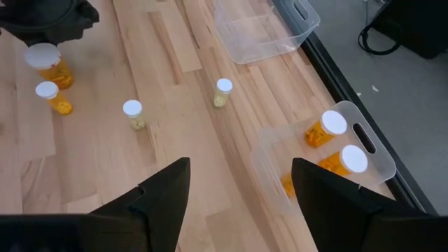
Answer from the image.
| forward reach from the fingertips to the white cap @ (x=353, y=157) | 0.221 metres |
| forward reach from the fingertips to the bottle @ (x=47, y=89) | 0.223 metres |
| sideways offset of the bottle @ (x=47, y=89) from fingertips | left 0.261 metres |
| end effector lateral offset to the white cap @ (x=353, y=157) | right 0.195 metres |
